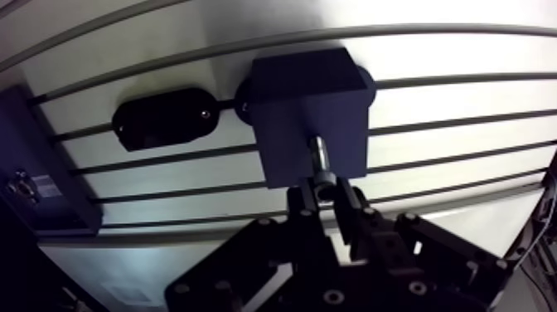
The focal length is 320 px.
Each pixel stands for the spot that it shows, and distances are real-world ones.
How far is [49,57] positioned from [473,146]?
439mm

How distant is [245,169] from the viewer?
1.047ft

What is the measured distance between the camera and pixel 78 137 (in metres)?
0.29

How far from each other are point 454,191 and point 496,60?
0.18 metres

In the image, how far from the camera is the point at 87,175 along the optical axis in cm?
32.8

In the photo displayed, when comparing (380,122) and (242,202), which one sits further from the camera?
(242,202)

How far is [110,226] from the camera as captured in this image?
0.39 meters

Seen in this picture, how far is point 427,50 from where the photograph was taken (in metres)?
0.23

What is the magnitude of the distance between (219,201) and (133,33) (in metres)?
0.20

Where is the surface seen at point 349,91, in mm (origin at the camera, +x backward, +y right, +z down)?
(-183, 50, -40)

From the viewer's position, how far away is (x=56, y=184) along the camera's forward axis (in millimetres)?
295

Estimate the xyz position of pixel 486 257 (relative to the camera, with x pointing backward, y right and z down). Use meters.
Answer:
(-0.098, 0.085, 0.038)

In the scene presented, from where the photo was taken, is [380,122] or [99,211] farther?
[99,211]

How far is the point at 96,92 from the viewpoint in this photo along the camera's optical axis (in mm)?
259

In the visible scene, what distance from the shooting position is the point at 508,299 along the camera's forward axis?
1748 millimetres

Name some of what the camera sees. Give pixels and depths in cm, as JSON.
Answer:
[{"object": "dark blue block", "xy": [298, 82], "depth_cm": 20.0}]

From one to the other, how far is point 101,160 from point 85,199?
7.1cm

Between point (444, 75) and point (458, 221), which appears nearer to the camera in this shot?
point (444, 75)
